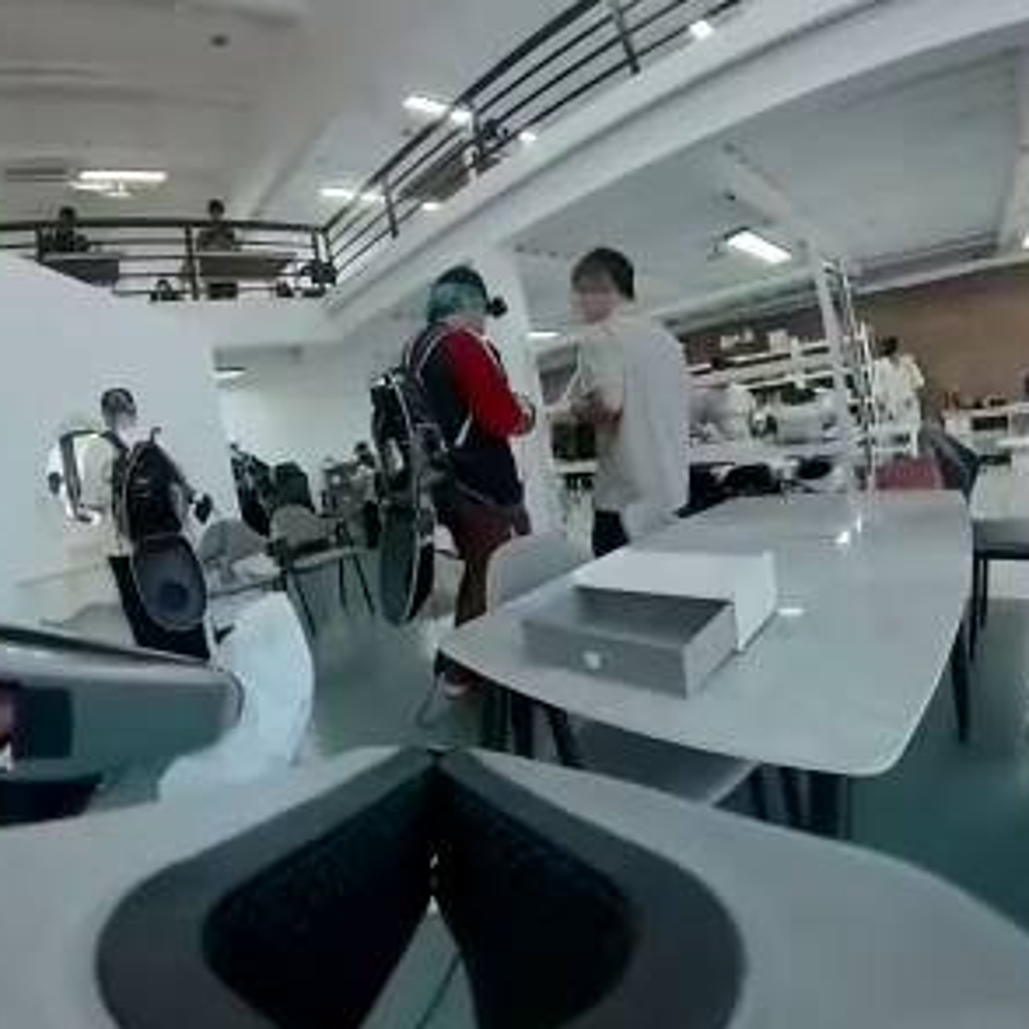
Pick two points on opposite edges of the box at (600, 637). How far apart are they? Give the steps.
Physical size ≈ 25.2 cm
Edge pixels: (525, 630), (734, 650)
Apparent size = sqrt((734 - 525)^2 + (650 - 630)^2) = 210 px
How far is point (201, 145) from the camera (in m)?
5.975
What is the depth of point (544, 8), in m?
3.711
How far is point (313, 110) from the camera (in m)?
5.026
